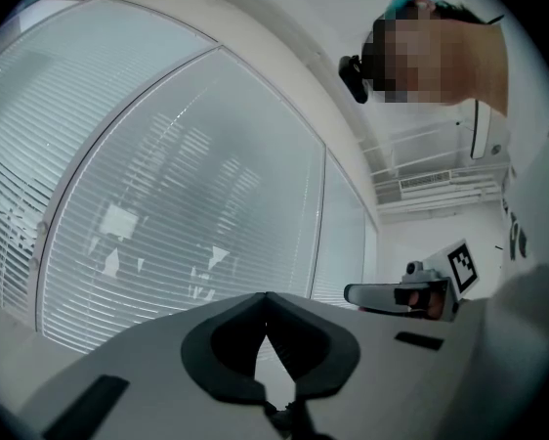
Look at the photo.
Input: how far away is the spot at (x=144, y=259) from the camera in this shot
Round it. Don't use digits.
Output: Thirty-one centimetres
Input: Is the distance from the camera to the spot at (x=330, y=295) smaller than the distance from the camera to the spot at (x=322, y=136)? Reply YES or NO.
Output: YES
Input: camera to the spot at (x=293, y=255) longer than camera to the spot at (x=257, y=242)? Reply YES or NO.
Output: YES
Input: Depth reading at the spot at (x=256, y=194)? Round it. Don't use digits.
Output: Sixty-three centimetres
Input: How far away does the spot at (x=325, y=103) sit from the point where this was shot? Round it. Don't use digits.
Output: One hundred fifty-six centimetres
